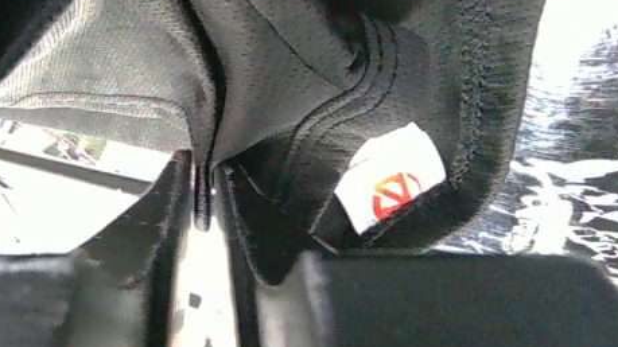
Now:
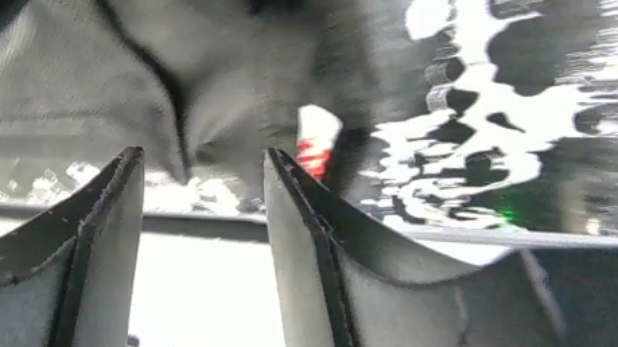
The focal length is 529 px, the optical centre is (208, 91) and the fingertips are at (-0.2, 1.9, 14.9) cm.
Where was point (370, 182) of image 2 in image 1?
[500, 217]
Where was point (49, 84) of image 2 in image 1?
[117, 64]
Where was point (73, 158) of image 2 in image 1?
[142, 142]
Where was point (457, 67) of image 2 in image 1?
out of view
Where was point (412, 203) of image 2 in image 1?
[546, 247]
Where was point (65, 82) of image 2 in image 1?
[134, 65]
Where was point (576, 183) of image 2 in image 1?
out of view
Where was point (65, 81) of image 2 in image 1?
[134, 64]
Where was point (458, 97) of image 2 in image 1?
out of view
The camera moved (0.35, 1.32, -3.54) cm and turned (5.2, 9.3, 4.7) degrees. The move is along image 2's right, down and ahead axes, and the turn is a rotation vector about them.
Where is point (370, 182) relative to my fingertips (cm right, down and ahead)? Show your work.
Match in image 1: (500, 217)
Lens distortion: small
Without the rotation = (500, 217) rotated by (-5.2, -9.3, -4.7) degrees = (412, 238)
Shift in y = 238 - 182 = 56 px
Pixels from centre = 238 - 91 = 147 px
Depth = (focal length * move down - pixels from centre * move ahead) / shift = (529 * 1.32 - 147 * (-3.54)) / 56 = (698.28 - (-520.38)) / 56 = 1218.66 / 56 = 21.8 cm
Right of the camera = (x - centre x) * depth / focal length = (370 - 208) * 21.8 / 529 = 6.7 cm
Down from the camera = (y - centre y) * depth / focal length = (182 - 91) * 21.8 / 529 = 3.8 cm
Offset = (right, down, depth) - fingertips = (6.7, 3.8, 21.8) - (-0.2, 1.9, 14.9) = (6.9, 1.9, 6.9) cm
Between the fingers? no
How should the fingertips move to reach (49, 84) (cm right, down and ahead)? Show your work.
Match in image 1: (117, 64)
Lens distortion: small
Without the rotation = (117, 64) rotated by (-5.2, -9.3, -4.7) degrees = (25, 123)
Shift in y = 123 - 84 = 39 px
Pixels from centre = 123 - 91 = 32 px
Depth = (focal length * move down - pixels from centre * move ahead) / shift = (529 * 1.32 - 32 * (-3.54)) / 39 = (698.28 - (-113.28)) / 39 = 811.56 / 39 = 20.8 cm
Right of the camera = (x - centre x) * depth / focal length = (49 - 208) * 20.8 / 529 = -6.3 cm
Down from the camera = (y - centre y) * depth / focal length = (84 - 91) * 20.8 / 529 = -0.3 cm
Offset = (right, down, depth) - fingertips = (-6.3, -0.3, 20.8) - (-0.2, 1.9, 14.9) = (-6.1, -2.2, 5.9) cm
Between the fingers? no
